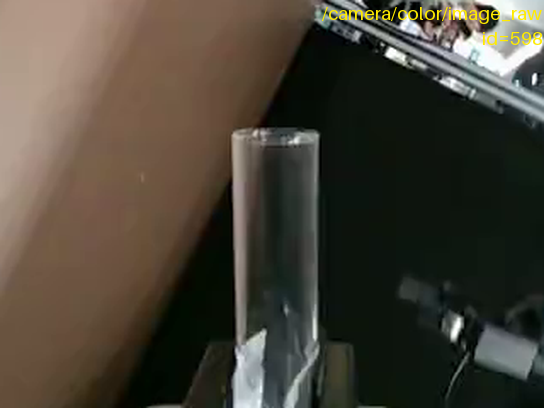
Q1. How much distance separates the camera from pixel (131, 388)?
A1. 1.457 m

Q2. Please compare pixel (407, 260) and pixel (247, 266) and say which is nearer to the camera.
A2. Pixel (247, 266)

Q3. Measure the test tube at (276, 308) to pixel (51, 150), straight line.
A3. 0.495 m

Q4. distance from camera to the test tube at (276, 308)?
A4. 0.153 m

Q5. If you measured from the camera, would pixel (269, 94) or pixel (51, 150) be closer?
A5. Pixel (51, 150)

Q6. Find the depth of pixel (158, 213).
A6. 1.028 m

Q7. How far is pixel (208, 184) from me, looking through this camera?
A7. 1.236 m

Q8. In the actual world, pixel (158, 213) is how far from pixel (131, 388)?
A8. 0.585 m

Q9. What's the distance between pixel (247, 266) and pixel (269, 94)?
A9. 1.208 m

